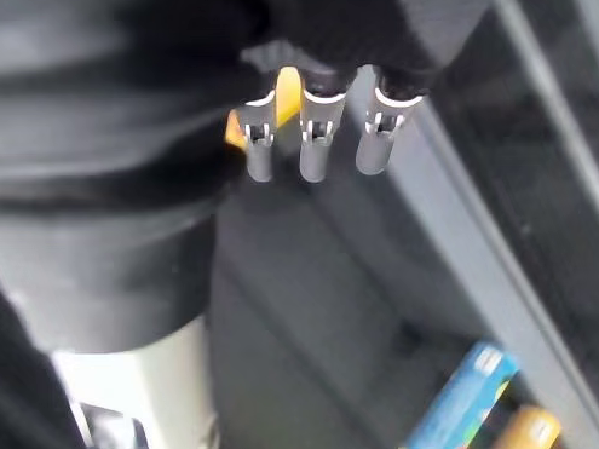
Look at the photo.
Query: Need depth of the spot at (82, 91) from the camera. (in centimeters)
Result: 4.4 cm.
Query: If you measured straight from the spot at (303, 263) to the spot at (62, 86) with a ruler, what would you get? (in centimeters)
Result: 61.0 cm.
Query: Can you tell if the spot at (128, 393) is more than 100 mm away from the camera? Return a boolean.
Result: False
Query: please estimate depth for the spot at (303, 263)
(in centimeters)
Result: 64.6 cm.
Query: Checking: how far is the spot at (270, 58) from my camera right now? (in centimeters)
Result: 6.8 cm.
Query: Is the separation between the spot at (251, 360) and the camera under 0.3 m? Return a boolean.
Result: False
